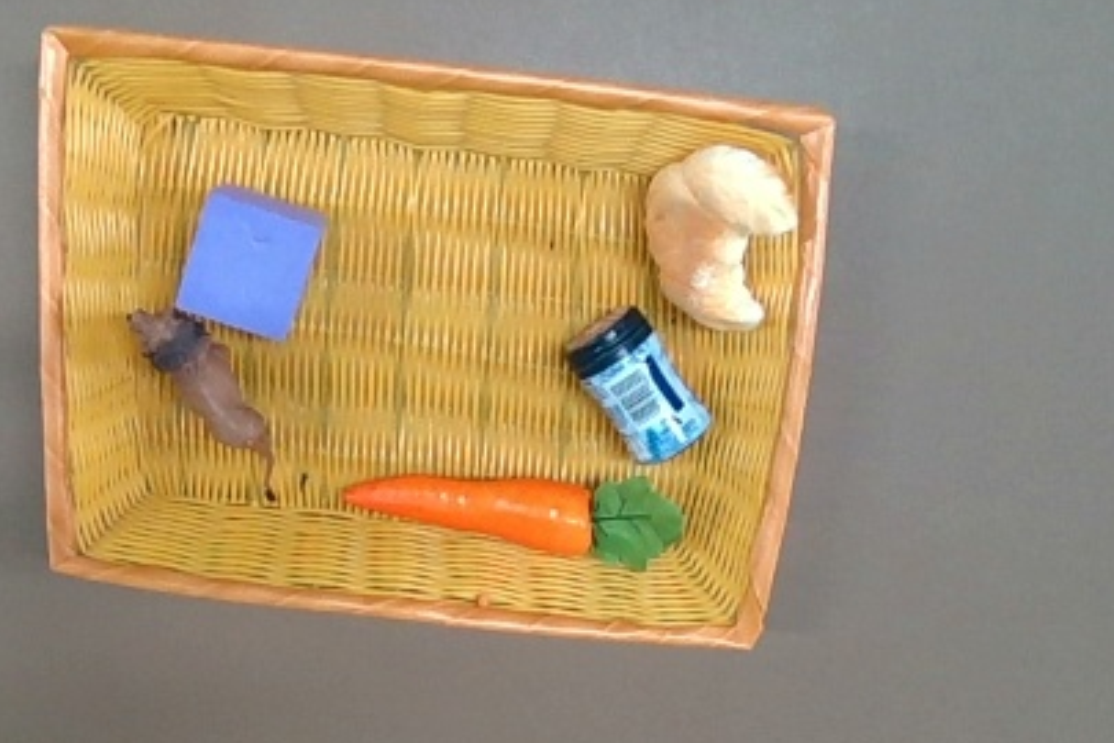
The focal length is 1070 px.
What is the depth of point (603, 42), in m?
0.575
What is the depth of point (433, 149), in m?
0.582
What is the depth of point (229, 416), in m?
0.571
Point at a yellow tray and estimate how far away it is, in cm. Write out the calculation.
Location: (477, 191)
Edge pixels: (43, 302), (806, 382)
Span in pixels = sqrt((806 - 43)^2 + (382 - 302)^2) = 767 px
True span ≈ 39.5 cm
Depth = focal length * true span / span in pixels = 1070 * 39.5 / 767 = 55.1 cm
